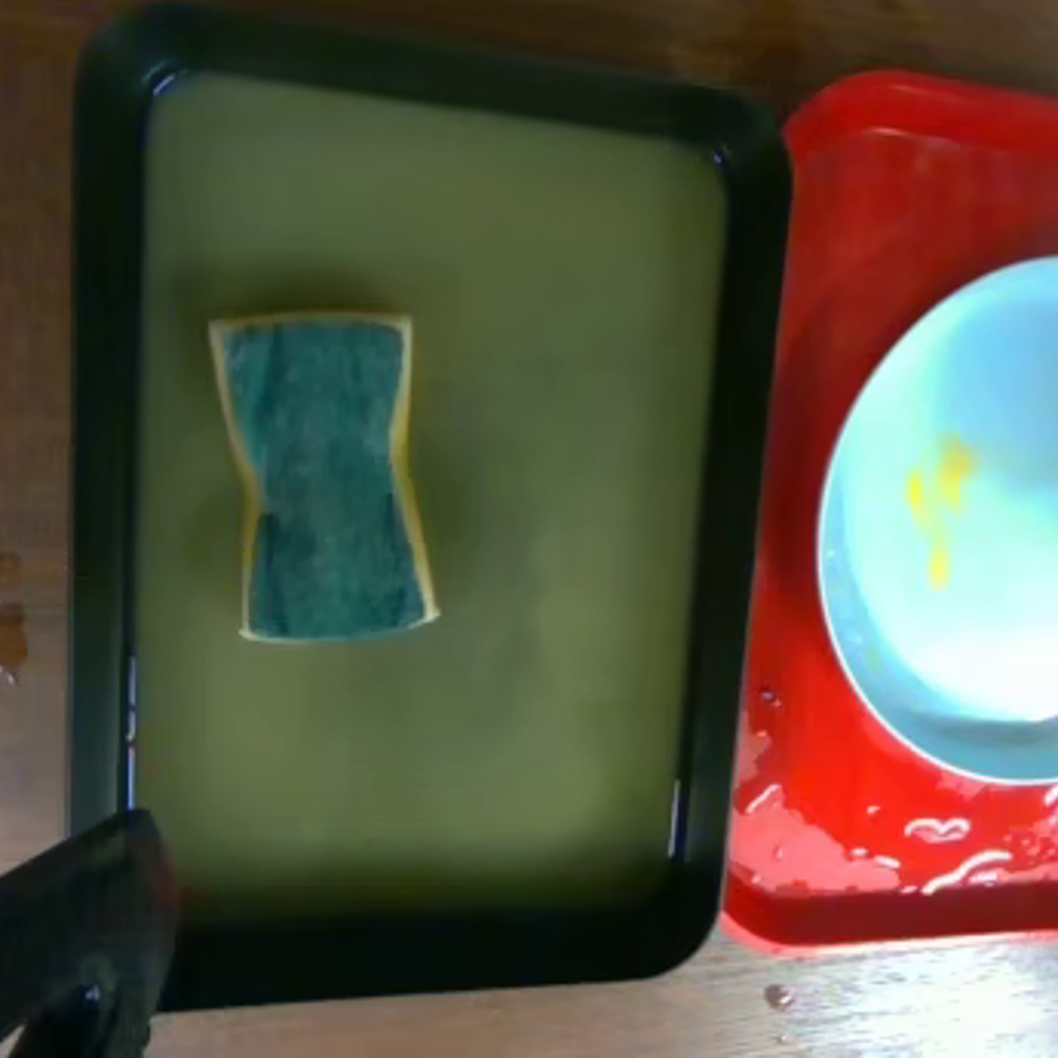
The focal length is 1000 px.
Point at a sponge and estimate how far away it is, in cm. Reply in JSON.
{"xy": [314, 369], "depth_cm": 27.4}
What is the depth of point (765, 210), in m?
0.30
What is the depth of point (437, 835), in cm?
32.8
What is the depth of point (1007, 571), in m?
0.37
